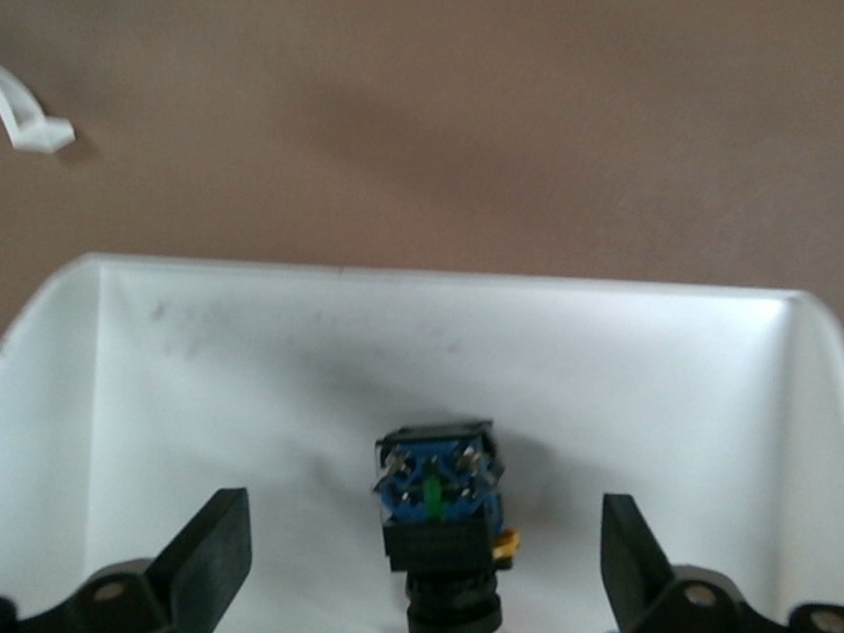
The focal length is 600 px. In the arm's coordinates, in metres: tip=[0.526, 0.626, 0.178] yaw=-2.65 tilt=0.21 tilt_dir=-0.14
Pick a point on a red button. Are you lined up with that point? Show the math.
Red button: pixel (434, 500)
Spot straight below the gripper: (460, 457)
Error right in the picture ≈ -0.008 m
Error up in the picture ≈ -0.014 m
Picture right, in the arm's axes = (cos(yaw), sin(yaw)) = (cos(-2.65), sin(-2.65)) = (-0.882, -0.472)
Picture up, in the arm's axes = (-sin(yaw), cos(yaw)) = (0.472, -0.882)
Move = error right × picture right + error up × picture up = -0.008 × (-0.882, -0.472) + (-0.014) × (0.472, -0.882) = (0.000, 0.016) m
Target = tip + move = (0.526, 0.626) + (0.000, 0.016) = (0.526, 0.642) m
Distance to move = √(0.000² + 0.016²) = 0.016 m
Lined up (within 0.02 m)? 0.016 < 0.02, so yes
